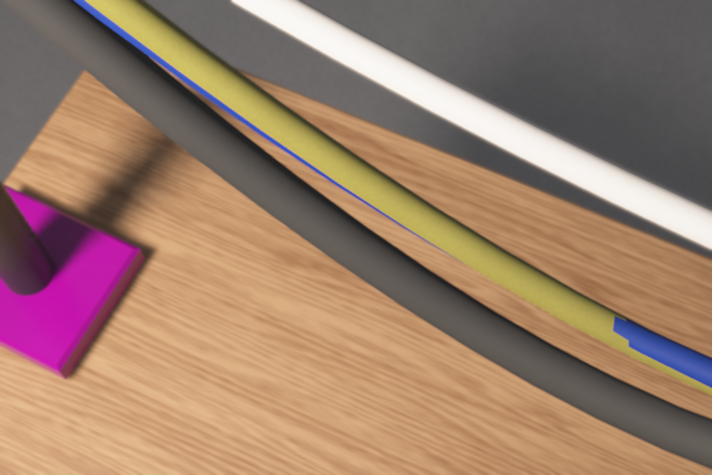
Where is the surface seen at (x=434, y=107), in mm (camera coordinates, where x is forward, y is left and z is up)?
(189, -14, 23)

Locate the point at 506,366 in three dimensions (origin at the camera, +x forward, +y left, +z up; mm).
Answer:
(271, -39, -33)

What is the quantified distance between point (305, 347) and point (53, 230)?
0.126 meters

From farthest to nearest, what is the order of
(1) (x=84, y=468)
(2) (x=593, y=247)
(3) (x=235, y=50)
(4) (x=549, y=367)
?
(3) (x=235, y=50), (2) (x=593, y=247), (1) (x=84, y=468), (4) (x=549, y=367)

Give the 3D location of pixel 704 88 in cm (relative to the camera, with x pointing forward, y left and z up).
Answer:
(152.7, -50.7, 21.7)

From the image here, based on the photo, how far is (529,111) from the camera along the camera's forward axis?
59.62 inches

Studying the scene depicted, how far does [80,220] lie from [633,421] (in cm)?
29.5

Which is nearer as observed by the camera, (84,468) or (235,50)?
(84,468)

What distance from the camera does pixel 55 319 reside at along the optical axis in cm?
45.6

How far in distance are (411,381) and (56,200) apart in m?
0.190

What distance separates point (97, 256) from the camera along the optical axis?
0.469m

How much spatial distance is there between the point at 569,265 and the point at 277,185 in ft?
0.838

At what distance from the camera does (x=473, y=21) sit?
158.6 cm

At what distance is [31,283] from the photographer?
1.485 feet

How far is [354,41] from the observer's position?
7.39 inches

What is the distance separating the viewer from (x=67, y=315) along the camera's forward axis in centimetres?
45.7

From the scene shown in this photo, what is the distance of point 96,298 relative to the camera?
0.460m

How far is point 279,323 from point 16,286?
115 mm

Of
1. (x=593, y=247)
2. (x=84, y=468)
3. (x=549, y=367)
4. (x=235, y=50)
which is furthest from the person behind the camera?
(x=235, y=50)

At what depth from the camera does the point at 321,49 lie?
7.48 inches

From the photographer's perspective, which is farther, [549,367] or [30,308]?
[30,308]

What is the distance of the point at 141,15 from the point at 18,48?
1457mm
